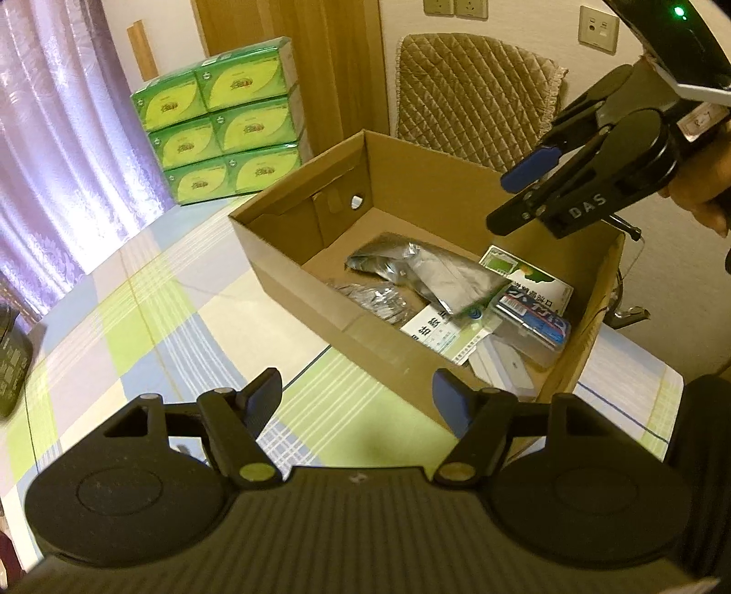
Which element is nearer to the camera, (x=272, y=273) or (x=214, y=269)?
(x=272, y=273)

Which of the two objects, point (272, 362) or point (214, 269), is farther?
point (214, 269)

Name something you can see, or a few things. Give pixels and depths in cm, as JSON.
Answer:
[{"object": "blue-labelled case", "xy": [535, 320], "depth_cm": 28.2}, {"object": "checked tablecloth", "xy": [150, 297], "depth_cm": 43.2}]

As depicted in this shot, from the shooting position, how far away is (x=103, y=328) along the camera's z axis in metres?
0.405

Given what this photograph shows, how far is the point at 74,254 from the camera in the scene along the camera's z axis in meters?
1.067

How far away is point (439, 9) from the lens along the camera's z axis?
1.892 feet

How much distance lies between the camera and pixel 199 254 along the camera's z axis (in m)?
0.477

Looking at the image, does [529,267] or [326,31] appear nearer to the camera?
[529,267]

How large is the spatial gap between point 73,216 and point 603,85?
1.569 metres

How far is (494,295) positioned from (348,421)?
18.3cm

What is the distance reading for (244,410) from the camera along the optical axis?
10.1 cm

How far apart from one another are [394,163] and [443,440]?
320 mm

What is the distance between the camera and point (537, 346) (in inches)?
10.98

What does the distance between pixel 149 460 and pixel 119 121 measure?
142.4cm

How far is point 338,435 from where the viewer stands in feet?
0.969

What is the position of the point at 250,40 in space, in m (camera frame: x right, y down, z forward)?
(-0.209, -0.484, 0.501)

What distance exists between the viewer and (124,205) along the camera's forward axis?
3.802ft

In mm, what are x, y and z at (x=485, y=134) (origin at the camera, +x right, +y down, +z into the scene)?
(289, -357, 679)
